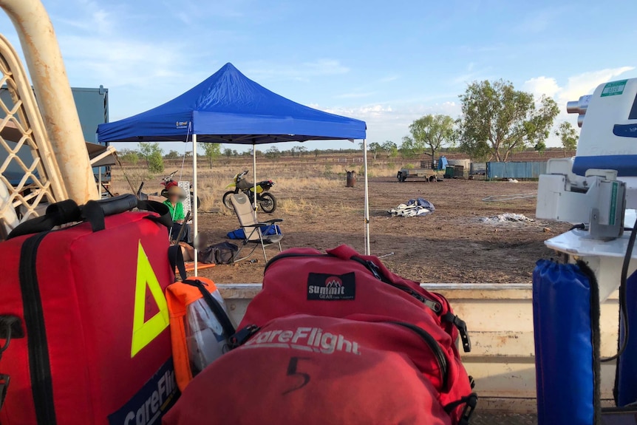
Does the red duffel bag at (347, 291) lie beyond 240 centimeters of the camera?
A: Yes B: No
B
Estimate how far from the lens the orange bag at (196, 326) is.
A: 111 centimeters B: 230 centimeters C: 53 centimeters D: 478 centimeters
A
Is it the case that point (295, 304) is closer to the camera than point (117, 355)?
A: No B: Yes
A
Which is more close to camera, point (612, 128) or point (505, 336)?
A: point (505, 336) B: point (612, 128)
B
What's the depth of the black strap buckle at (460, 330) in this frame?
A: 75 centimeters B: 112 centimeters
B
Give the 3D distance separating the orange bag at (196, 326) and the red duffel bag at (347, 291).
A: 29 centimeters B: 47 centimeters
A
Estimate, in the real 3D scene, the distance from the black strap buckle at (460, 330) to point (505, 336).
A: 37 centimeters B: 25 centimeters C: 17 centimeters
C
